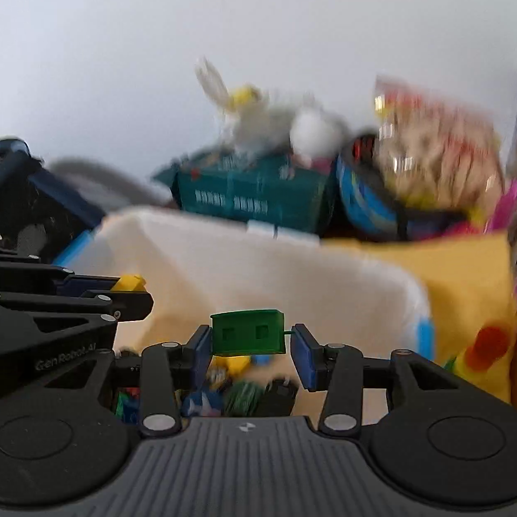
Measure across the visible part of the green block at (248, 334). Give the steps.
True span ≈ 2.0 cm
Edges: (247, 310), (249, 354)
Span in pixels = √((249 − 247)² + (354 − 310)²) = 44 px
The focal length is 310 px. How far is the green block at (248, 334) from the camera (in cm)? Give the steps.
Depth = focal length × true span / span in pixels = 310 × 2.0 / 44 = 14.1 cm
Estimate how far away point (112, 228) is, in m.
0.253
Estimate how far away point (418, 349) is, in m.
0.153
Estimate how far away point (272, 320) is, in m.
0.132
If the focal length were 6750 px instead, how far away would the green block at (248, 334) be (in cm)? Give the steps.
Depth = focal length × true span / span in pixels = 6750 × 2.0 / 44 = 306.8 cm
